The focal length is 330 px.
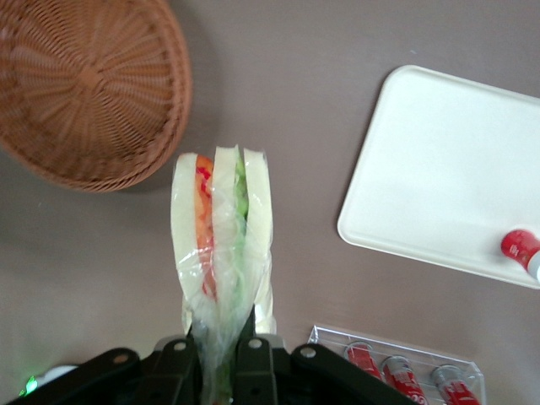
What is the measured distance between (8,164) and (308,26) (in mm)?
491

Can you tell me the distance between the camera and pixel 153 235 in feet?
1.753

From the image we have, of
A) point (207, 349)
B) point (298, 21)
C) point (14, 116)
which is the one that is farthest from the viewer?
point (14, 116)

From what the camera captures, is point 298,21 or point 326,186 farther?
point 326,186

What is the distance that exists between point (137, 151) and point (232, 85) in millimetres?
165

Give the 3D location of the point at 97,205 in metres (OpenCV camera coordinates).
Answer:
(-0.280, -0.002, 0.520)

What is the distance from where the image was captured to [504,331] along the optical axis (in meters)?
0.568

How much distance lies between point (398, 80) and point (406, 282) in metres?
0.318

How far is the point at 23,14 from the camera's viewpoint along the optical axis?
41.6 centimetres

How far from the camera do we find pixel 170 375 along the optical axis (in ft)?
0.303

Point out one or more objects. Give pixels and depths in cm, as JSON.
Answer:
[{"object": "sandwich", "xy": [222, 237], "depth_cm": 13.4}]

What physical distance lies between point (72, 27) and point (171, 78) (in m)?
0.140

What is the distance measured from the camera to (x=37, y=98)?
453 millimetres

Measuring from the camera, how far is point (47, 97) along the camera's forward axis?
1.482 feet

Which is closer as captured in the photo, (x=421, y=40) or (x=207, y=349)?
(x=207, y=349)

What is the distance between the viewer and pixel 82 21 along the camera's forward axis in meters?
0.417

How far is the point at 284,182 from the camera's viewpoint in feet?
1.622

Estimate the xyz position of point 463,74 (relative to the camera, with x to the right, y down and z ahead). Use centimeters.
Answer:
(25.4, -17.6, 43.2)
